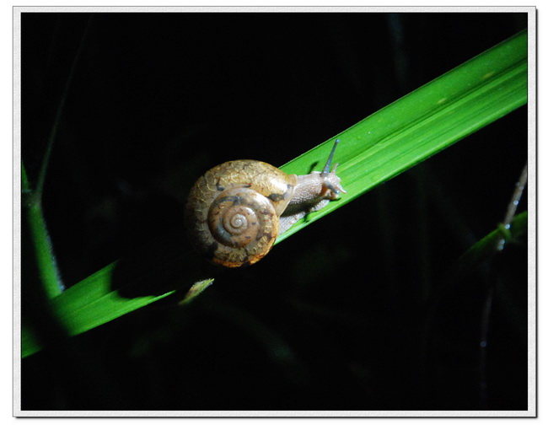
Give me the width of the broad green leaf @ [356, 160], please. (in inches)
0.4 in
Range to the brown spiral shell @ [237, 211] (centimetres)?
7.7 cm
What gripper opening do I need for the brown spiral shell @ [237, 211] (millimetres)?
20 mm
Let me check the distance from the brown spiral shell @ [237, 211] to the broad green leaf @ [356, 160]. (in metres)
0.022 m
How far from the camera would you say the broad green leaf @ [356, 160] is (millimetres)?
75 mm
